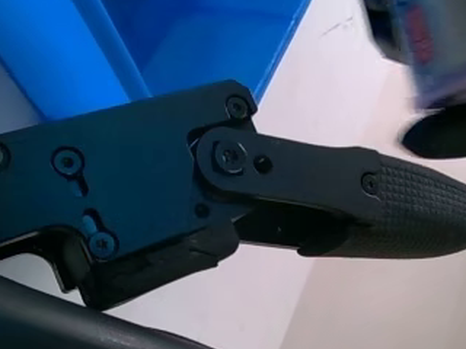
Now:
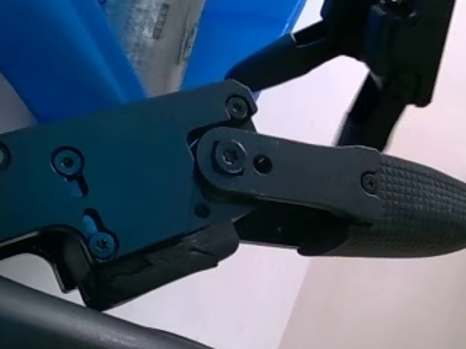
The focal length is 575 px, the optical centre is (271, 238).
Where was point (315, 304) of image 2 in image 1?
[317, 306]
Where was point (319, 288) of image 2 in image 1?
[322, 290]
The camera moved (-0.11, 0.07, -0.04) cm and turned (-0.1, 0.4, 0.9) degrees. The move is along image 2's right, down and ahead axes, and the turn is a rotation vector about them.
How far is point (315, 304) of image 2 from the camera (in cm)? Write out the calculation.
Match in image 1: (317, 306)
Lens distortion: small
Without the rotation = (317, 306) rotated by (0.1, -0.4, -0.9) degrees = (314, 304)
Shift in x = 314 - 315 = -1 px, too small to triangulate
Depth by eye ~ 48.2 cm
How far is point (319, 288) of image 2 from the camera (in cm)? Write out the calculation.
Match in image 1: (322, 290)
Lens distortion: small
Without the rotation = (322, 290) rotated by (0.1, -0.4, -0.9) degrees = (319, 288)
Shift in x = 319 - 319 = 0 px, too small to triangulate
Depth by eye ~ 48.7 cm
